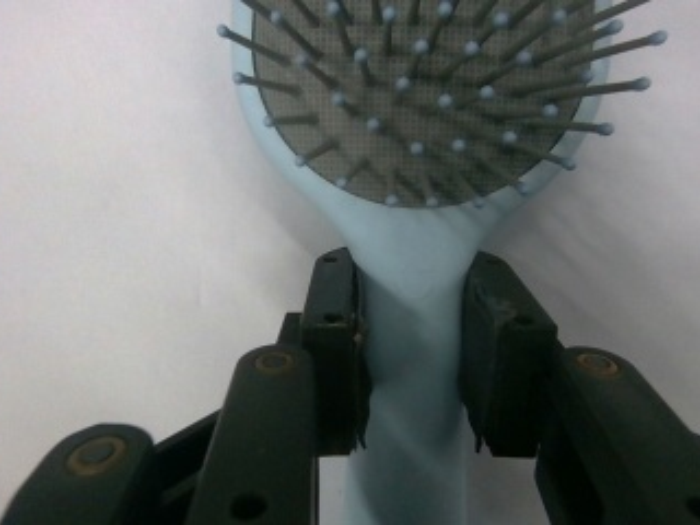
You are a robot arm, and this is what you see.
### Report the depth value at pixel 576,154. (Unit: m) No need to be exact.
0.11

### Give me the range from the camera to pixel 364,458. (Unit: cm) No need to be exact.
9

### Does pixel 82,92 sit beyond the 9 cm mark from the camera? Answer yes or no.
Yes.

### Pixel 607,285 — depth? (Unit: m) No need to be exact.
0.11

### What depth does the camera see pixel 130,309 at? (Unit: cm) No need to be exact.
11

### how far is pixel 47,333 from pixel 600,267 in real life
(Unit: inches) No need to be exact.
5

